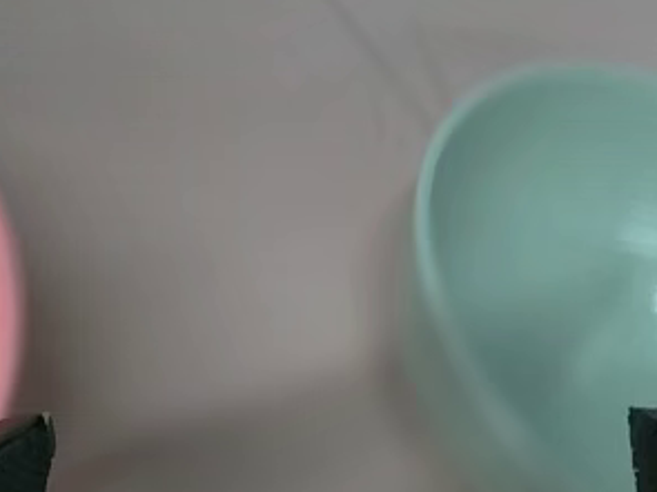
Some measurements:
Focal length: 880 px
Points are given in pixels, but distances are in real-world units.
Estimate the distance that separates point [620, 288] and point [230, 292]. Around 0.112 meters, point to point.
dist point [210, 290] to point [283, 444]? It's about 0.044 meters.
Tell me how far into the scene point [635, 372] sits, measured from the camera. Somewhere near 0.248 meters.
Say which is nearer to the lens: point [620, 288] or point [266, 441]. Point [266, 441] is closer.
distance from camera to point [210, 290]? I'd estimate 0.223 meters.
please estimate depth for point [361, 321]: I'd estimate 0.234 meters.
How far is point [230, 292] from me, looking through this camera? About 0.224 meters from the camera.
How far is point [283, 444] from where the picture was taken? 0.205 meters or so.
